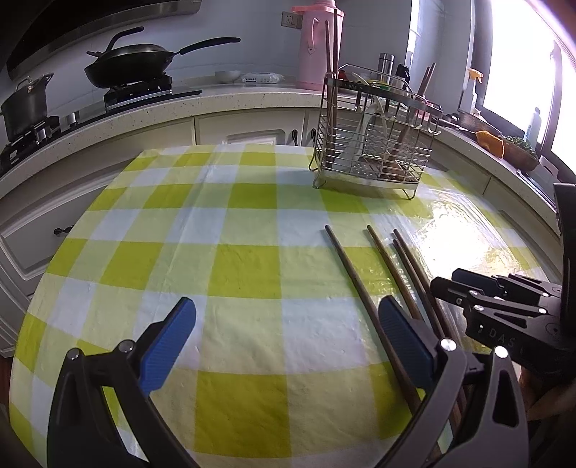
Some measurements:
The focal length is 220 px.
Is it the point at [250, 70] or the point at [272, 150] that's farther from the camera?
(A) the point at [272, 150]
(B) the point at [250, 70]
B
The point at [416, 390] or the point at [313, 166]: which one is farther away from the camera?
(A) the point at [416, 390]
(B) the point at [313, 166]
B
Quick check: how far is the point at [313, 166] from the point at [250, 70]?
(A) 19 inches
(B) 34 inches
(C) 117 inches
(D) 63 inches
B
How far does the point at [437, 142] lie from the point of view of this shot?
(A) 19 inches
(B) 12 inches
A
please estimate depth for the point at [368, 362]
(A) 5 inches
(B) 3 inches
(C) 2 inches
A
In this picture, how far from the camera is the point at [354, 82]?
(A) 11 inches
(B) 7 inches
B
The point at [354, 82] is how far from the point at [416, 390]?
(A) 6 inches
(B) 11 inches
B
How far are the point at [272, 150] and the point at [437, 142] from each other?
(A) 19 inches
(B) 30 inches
A
